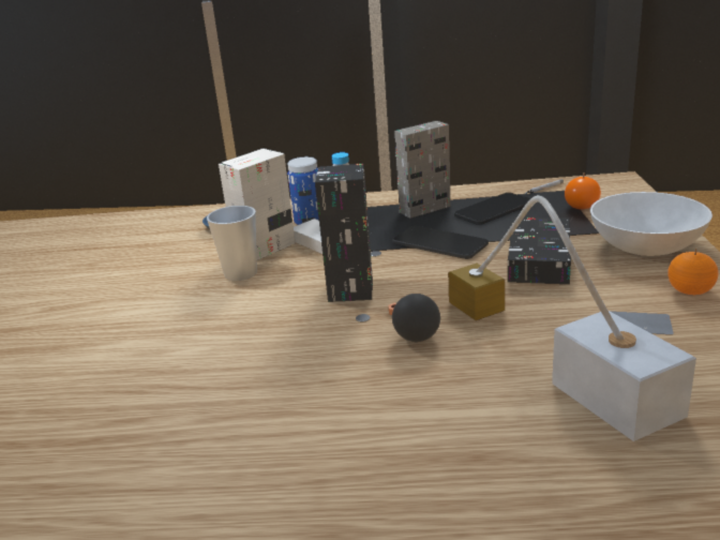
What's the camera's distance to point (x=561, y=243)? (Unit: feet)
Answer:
3.8 ft
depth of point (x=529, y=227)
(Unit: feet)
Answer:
4.0 ft
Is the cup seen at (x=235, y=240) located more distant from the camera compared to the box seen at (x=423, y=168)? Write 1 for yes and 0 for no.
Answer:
0
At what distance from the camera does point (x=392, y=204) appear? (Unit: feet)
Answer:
4.9 ft
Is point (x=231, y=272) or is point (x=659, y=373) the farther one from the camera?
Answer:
point (x=231, y=272)
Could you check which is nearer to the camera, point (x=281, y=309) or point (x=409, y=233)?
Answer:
point (x=281, y=309)
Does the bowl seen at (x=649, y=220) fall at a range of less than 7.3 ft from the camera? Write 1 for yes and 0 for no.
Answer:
1
